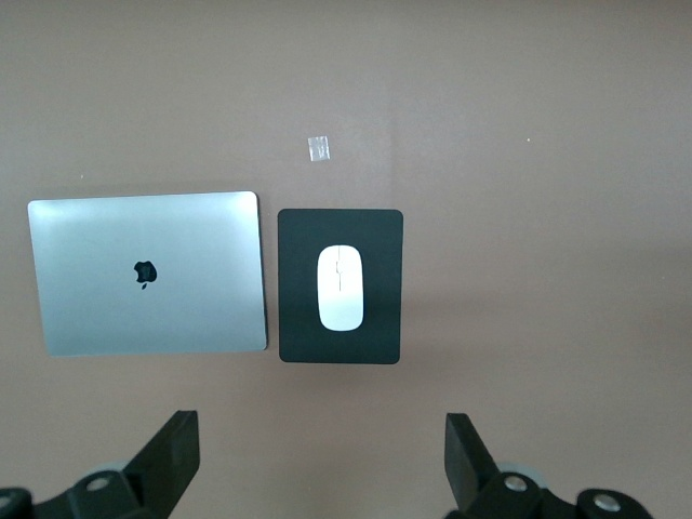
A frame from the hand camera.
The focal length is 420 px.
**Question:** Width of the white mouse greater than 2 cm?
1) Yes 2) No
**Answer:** 1) Yes

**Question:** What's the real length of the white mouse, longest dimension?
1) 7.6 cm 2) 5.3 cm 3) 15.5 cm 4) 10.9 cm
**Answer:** 4) 10.9 cm

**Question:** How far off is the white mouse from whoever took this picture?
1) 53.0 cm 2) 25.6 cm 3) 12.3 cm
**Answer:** 1) 53.0 cm

